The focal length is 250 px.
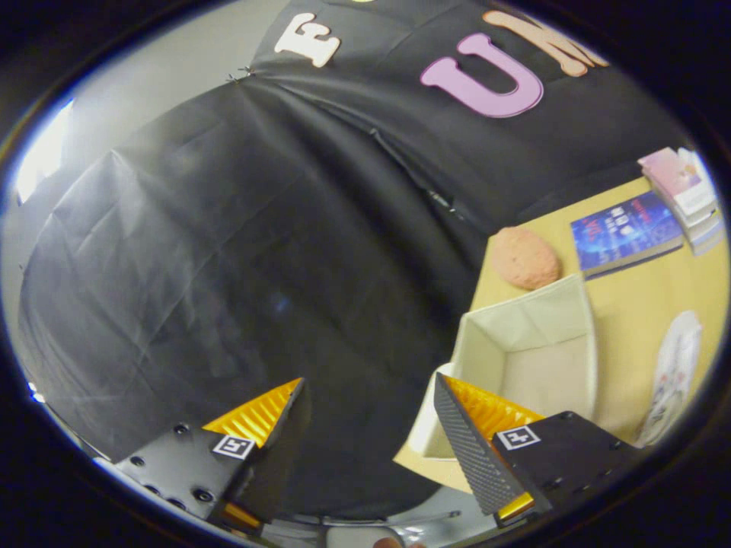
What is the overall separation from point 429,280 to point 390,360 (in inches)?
13.69

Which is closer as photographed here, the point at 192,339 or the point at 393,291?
the point at 192,339

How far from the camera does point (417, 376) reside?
639 mm

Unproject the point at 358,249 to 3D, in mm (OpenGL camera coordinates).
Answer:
(-19, 76, -665)

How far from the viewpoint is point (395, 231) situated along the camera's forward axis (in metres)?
0.79

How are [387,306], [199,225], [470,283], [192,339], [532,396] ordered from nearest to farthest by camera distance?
[532,396], [192,339], [199,225], [387,306], [470,283]

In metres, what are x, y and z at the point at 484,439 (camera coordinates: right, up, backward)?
(0.043, -0.069, -0.064)

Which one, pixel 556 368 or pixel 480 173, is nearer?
pixel 556 368

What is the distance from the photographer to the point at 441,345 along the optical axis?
70.9 cm

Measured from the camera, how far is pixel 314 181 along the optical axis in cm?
65.6

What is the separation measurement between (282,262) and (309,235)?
109mm

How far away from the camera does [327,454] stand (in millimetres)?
451

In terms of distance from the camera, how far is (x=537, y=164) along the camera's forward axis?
1.894ft

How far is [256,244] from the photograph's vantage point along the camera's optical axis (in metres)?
0.55

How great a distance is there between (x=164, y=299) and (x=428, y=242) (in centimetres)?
78.5

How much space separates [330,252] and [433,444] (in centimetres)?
53.1

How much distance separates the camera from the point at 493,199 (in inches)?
30.09
